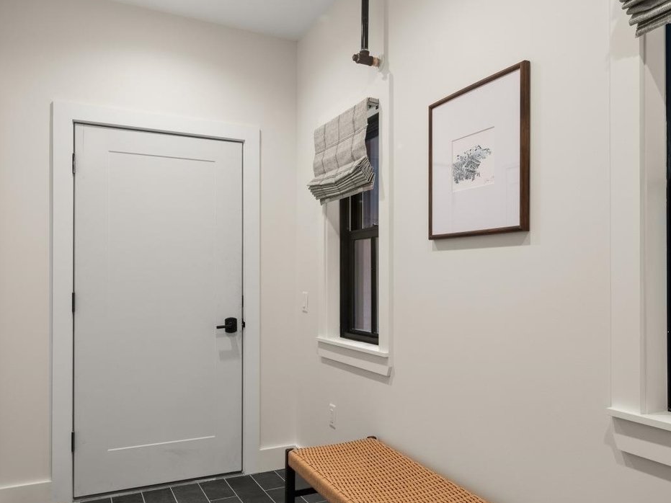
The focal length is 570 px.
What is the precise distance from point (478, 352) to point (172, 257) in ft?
6.19

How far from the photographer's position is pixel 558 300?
1.57 m

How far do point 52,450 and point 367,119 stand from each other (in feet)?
7.30

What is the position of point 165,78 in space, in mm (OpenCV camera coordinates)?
(-886, -892, 3254)

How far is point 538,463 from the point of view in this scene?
5.22ft

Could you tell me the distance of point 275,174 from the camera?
136 inches

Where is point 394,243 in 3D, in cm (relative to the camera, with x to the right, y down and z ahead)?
(26, -3, 243)

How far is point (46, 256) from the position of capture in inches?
116

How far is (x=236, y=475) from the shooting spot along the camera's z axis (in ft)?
10.5

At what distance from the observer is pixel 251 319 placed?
3.31 meters

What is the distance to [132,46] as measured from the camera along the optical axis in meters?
3.20

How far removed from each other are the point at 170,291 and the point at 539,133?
215 centimetres

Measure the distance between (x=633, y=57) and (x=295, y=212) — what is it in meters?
2.32

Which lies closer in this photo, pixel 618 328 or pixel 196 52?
pixel 618 328

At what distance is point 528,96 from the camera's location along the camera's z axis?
1.73 metres

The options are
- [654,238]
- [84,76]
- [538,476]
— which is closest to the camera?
[654,238]

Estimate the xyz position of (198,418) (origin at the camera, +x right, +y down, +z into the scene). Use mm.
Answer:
(-754, 934, 3153)

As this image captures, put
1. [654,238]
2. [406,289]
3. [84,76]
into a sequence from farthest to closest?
[84,76], [406,289], [654,238]

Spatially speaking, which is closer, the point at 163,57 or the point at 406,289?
the point at 406,289

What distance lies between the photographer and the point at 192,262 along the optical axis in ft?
10.5

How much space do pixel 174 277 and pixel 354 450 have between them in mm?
1429

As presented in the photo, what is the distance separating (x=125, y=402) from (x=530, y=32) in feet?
8.39

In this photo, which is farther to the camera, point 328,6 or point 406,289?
point 328,6
